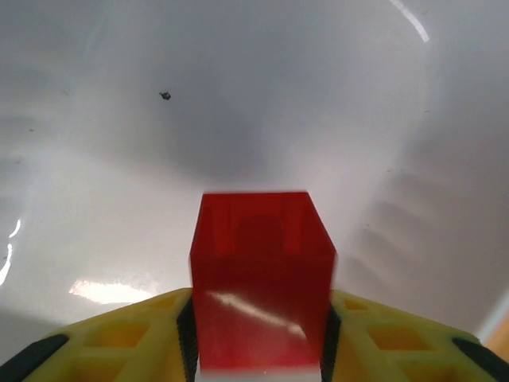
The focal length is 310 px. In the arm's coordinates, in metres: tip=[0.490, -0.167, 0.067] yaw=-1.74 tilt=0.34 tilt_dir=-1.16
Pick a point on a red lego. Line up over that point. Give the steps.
Red lego: pixel (262, 279)
Going straight down, the gripper lands at: (258, 304)
Offset right in the image ≈ -0.003 m
Offset up in the image ≈ 0.020 m
Image right, in the arm's axes = (cos(yaw), sin(yaw)) = (cos(-1.74), sin(-1.74)) = (-0.168, -0.986)
Image up, in the arm's axes = (-sin(yaw), cos(yaw)) = (0.986, -0.168)
Move = offset right · image right + offset up · image up = -0.003 · (-0.168, -0.986) + 0.020 · (0.986, -0.168) = (0.020, 0.000) m
Target = tip + move = (0.490, -0.167) + (0.020, 0.000) = (0.510, -0.167) m
Length of the move = √(0.020² + 0.000²) = 0.02000 m
Lined up before moving (within 0.02 m)? 0.02000 ≥ 0.02, so no
